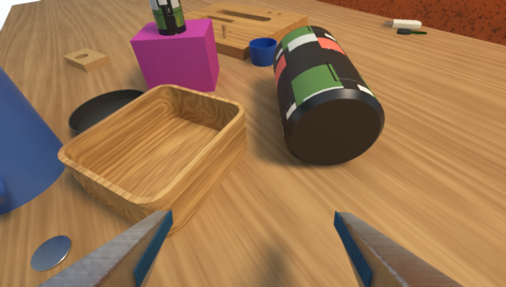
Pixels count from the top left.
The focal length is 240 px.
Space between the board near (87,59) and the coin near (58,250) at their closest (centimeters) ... 26 cm
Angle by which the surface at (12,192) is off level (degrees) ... 90 deg
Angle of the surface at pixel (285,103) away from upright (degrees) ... 22 deg
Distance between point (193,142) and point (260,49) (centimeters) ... 16 cm
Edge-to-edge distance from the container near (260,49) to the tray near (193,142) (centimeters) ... 13 cm
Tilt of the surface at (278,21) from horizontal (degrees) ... 0 deg
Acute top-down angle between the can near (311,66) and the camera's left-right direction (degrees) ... 90 deg
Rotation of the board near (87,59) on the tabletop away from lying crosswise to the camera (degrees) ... 35 deg
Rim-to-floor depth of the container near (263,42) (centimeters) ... 2 cm
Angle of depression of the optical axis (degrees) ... 43 deg
